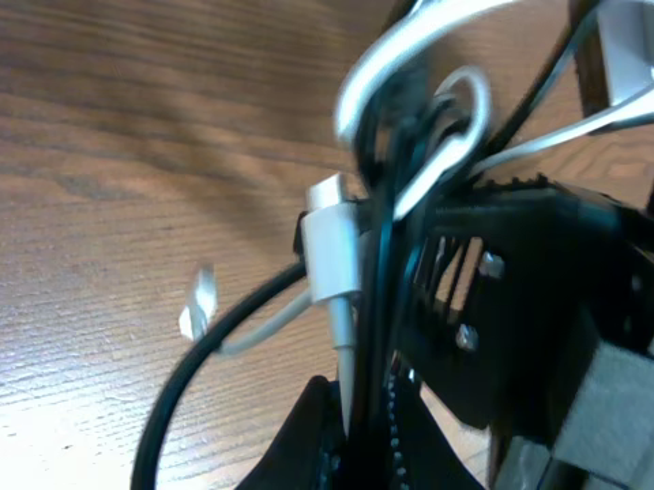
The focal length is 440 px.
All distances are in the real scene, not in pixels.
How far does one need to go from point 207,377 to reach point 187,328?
0.032 meters

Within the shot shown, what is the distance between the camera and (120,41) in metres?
0.238

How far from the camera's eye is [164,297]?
0.251 m

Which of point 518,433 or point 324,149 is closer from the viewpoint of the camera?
point 518,433

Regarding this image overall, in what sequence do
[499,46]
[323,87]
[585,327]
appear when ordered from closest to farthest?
[585,327] < [323,87] < [499,46]

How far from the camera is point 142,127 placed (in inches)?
9.62

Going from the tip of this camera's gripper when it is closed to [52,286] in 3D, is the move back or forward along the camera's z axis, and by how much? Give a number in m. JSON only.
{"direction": "forward", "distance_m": 0.129}

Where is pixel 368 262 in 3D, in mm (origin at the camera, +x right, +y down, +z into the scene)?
(9, 4, 92)

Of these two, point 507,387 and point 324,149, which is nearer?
point 507,387

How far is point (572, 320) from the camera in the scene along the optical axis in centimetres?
9.4

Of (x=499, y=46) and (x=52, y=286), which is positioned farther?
(x=499, y=46)

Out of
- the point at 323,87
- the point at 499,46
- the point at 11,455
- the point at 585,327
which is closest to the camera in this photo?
the point at 585,327

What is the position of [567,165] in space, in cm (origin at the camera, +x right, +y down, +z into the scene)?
(27.2, -9.0, 47.8)

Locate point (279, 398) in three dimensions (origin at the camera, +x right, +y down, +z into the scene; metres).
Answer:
(-0.030, 0.099, 0.289)

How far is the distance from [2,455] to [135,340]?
7.2cm

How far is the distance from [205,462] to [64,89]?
0.215 metres

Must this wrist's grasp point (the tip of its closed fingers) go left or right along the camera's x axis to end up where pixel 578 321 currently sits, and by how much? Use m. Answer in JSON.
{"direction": "right", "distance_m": 0.047}

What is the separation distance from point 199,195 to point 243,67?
3.29 inches

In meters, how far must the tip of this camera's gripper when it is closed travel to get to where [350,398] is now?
0.013

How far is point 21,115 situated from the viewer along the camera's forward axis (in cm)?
21.7

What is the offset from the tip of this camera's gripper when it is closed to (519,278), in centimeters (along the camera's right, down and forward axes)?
(3.8, -2.6, 0.6)

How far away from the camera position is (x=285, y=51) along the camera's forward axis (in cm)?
28.9

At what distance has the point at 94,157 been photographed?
23.3 centimetres

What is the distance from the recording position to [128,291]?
24.1cm

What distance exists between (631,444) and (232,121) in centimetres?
25.0

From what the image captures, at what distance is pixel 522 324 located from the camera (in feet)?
0.335

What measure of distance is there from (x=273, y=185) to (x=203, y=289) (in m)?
0.077
